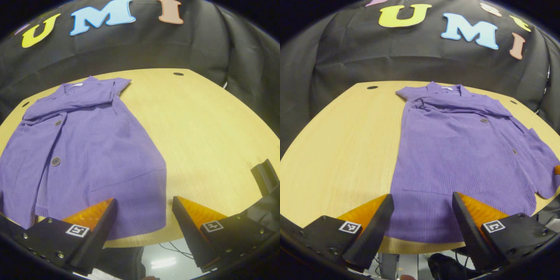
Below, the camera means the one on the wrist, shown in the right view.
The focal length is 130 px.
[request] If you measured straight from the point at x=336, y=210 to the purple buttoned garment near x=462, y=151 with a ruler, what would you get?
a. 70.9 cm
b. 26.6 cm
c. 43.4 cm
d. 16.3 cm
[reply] b
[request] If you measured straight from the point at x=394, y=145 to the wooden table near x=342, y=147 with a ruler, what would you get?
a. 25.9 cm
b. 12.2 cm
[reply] b
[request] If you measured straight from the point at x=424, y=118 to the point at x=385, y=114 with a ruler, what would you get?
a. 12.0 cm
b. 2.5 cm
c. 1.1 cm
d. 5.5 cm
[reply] a
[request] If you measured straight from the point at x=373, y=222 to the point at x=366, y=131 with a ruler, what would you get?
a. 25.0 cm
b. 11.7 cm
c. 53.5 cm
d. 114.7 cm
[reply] a
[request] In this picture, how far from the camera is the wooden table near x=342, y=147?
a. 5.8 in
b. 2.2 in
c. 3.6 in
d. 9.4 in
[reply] d
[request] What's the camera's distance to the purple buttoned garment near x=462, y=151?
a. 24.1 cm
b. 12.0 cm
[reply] a
